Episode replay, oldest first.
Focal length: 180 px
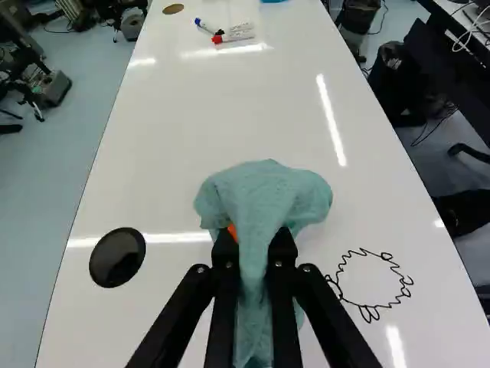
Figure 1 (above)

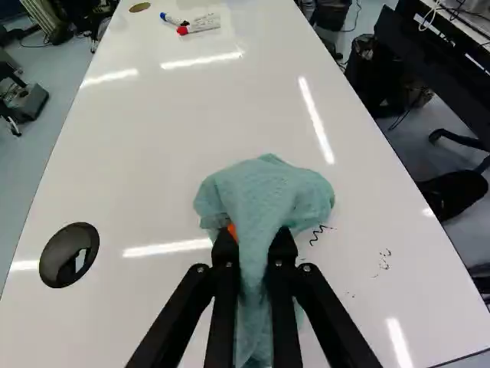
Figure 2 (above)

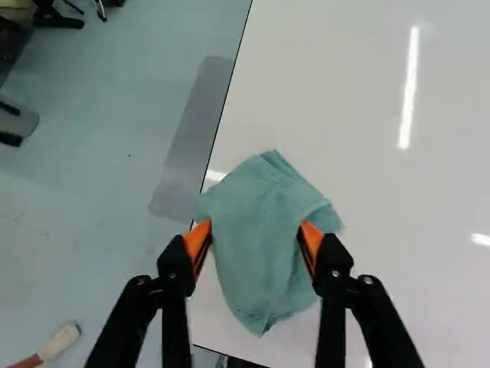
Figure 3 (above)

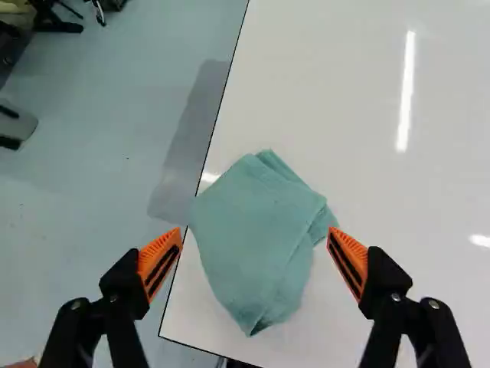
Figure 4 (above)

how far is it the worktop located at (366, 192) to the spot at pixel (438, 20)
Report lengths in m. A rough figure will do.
0.38 m
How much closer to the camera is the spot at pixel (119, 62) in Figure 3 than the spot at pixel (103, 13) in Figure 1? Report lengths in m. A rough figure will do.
0.94 m
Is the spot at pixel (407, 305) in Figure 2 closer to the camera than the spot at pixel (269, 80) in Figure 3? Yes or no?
yes
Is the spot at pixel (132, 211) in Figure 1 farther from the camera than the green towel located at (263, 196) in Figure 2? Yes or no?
yes
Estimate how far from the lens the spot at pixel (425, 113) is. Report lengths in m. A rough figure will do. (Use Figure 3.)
0.29 m
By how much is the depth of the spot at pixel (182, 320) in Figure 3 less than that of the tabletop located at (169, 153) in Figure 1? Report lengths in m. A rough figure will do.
0.26 m
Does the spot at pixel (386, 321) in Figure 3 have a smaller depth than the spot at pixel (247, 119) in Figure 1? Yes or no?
yes
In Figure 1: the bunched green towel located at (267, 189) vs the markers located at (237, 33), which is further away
the markers
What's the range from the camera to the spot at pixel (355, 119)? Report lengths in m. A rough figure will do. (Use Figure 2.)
0.33 m
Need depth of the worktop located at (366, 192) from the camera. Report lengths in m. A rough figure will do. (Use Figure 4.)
0.27 m
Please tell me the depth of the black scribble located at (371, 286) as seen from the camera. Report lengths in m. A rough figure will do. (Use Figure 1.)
0.24 m
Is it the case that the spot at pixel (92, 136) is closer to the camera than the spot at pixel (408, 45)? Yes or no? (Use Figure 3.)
no
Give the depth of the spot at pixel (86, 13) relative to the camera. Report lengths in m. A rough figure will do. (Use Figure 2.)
2.18 m
